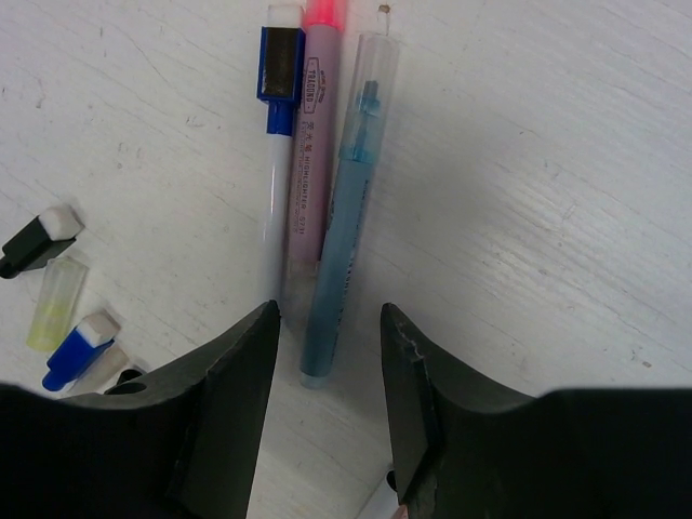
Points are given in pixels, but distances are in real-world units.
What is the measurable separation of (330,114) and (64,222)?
0.376 feet

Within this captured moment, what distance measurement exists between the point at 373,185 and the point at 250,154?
46mm

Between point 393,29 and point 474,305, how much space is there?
0.310 feet

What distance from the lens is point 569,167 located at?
0.430 ft

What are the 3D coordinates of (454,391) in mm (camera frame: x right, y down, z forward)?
(19, 22, 75)

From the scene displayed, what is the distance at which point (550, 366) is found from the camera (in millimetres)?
141

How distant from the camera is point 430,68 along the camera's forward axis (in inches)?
5.34

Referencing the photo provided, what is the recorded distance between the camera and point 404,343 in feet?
0.349

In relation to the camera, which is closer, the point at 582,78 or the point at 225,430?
the point at 225,430

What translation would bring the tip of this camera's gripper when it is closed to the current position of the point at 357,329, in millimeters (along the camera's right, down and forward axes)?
(10, 6, 4)

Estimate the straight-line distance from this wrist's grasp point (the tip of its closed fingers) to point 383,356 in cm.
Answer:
2.5

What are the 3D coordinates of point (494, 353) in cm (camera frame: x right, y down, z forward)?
(5.1, 3.0, 14.4)

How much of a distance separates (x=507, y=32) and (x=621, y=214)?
0.066 metres

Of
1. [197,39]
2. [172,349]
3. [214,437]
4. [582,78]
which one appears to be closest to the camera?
[214,437]

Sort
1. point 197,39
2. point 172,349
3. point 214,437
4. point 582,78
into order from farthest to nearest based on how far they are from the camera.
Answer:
point 172,349 > point 197,39 > point 582,78 > point 214,437

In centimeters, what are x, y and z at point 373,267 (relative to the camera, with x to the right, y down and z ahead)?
(1.0, 0.1, 14.9)

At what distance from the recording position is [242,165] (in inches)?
6.05

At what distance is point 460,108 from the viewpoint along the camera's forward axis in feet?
0.444

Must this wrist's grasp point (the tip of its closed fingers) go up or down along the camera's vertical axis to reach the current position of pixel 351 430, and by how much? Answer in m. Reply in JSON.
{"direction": "down", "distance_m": 0.046}

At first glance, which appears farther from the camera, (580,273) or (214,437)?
(580,273)

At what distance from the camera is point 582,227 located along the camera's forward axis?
0.436 feet

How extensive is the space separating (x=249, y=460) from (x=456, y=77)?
0.128 metres

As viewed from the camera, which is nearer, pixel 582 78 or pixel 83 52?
pixel 582 78

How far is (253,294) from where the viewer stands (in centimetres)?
16.0

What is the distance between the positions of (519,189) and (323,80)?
0.072 metres

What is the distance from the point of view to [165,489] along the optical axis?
64mm

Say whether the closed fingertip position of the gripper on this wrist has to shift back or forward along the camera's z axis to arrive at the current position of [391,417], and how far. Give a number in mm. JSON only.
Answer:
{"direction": "back", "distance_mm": 34}
